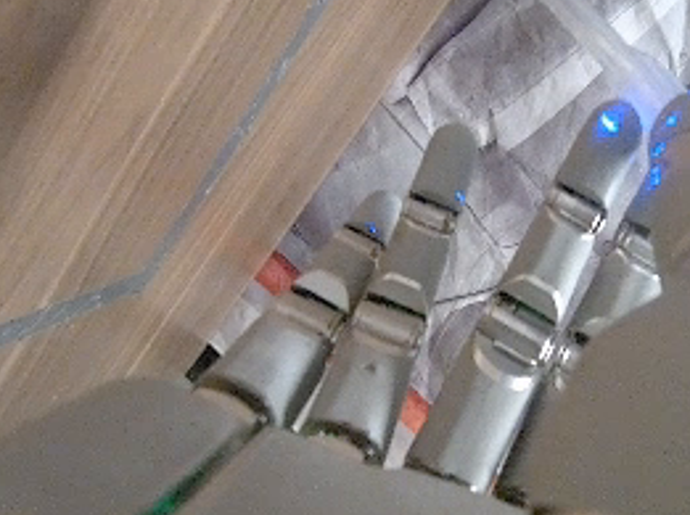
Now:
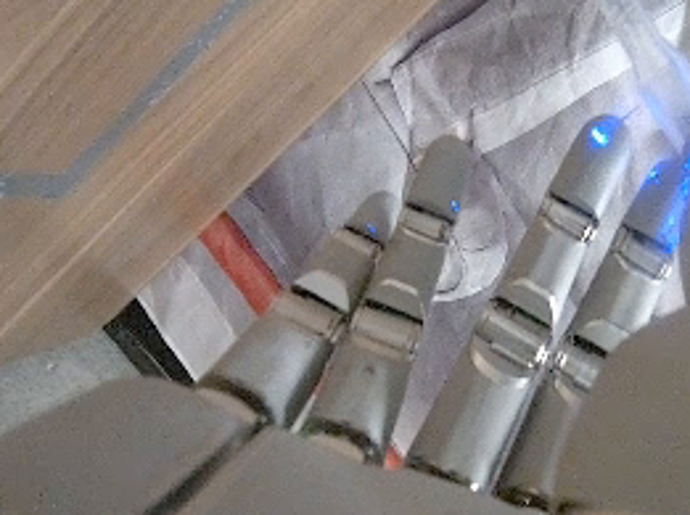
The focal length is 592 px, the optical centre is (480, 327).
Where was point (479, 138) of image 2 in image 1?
[502, 136]
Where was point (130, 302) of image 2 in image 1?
[205, 348]
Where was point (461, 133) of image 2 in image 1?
[483, 134]
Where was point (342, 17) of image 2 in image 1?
[358, 60]
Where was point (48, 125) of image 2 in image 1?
[128, 240]
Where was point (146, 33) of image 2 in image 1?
[197, 141]
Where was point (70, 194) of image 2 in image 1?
[149, 284]
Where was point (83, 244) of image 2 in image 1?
[163, 318]
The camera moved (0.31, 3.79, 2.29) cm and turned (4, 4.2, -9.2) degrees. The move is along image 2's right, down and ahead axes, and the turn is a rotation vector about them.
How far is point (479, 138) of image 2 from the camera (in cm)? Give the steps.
Match in image 1: (502, 136)
Lens distortion: small, but non-square pixels can throw off triangulation
Depth: about 57.5 cm
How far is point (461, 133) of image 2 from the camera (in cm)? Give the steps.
Match in image 1: (483, 134)
Lens distortion: small, but non-square pixels can throw off triangulation
Depth: about 57.5 cm
